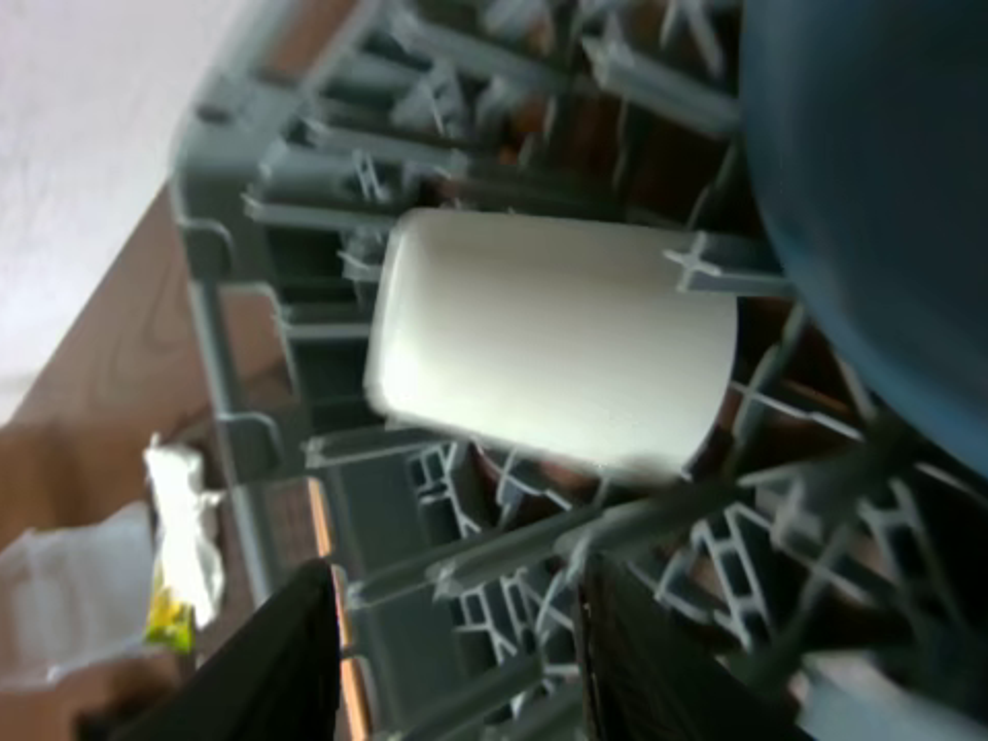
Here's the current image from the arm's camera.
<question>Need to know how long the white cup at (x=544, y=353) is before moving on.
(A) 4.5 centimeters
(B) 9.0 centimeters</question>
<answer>B</answer>
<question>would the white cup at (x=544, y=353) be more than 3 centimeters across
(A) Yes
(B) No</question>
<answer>A</answer>
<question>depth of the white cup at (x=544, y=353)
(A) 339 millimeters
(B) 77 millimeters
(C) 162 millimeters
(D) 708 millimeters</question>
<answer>C</answer>
